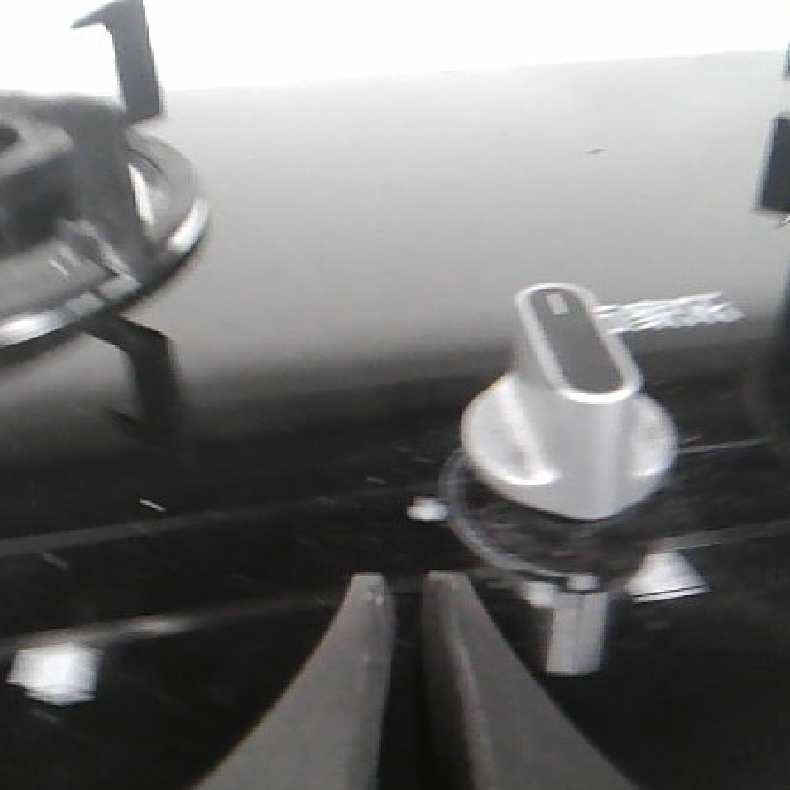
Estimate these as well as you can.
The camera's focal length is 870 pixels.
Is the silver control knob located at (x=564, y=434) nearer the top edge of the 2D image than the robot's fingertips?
yes

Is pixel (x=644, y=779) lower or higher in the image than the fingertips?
lower

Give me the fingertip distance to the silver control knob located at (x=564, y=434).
62 mm

